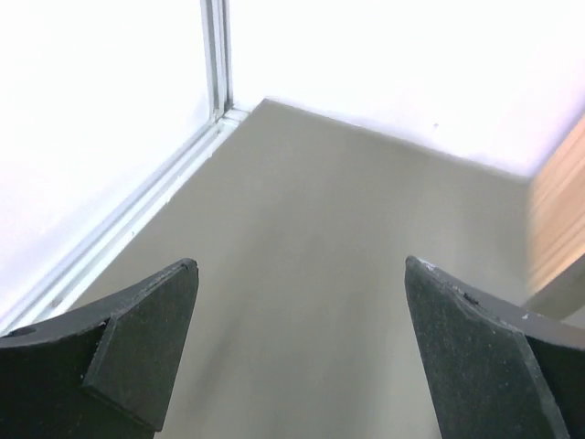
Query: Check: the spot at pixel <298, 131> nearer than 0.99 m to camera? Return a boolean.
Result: True
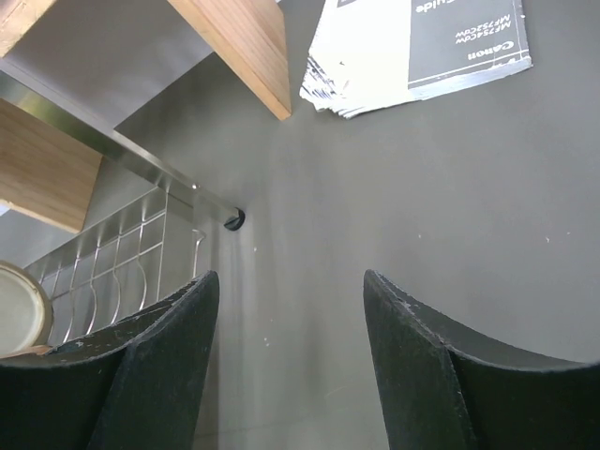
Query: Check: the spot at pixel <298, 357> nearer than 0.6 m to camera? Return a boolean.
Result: True
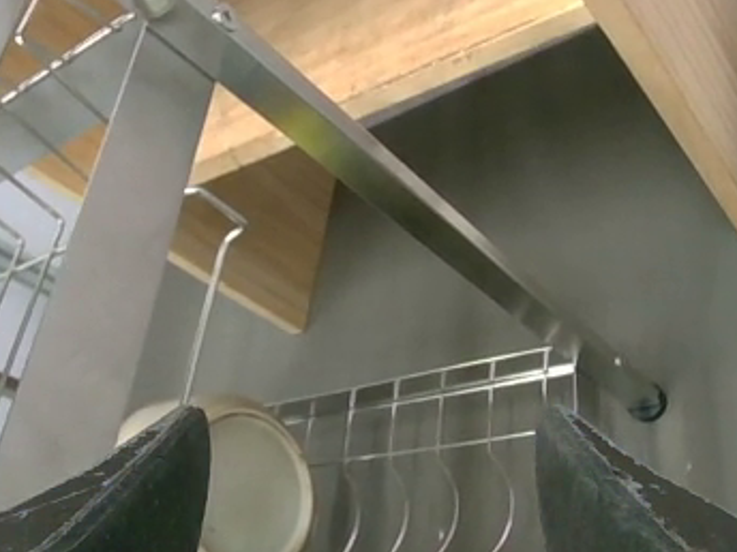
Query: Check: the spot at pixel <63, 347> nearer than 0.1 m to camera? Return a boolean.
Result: False
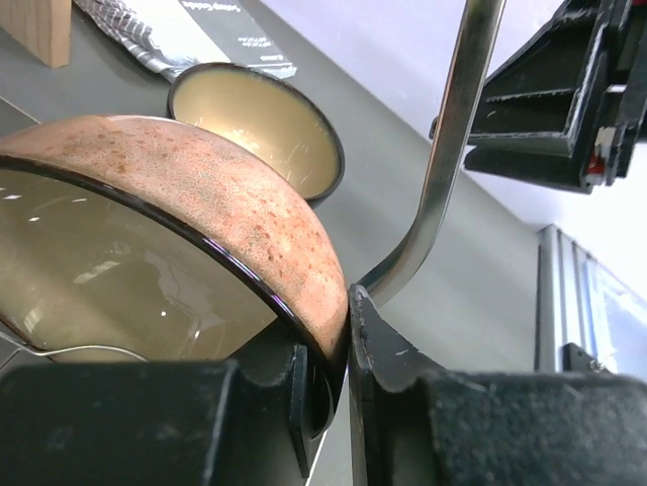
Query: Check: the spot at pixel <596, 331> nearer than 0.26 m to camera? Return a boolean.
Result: False
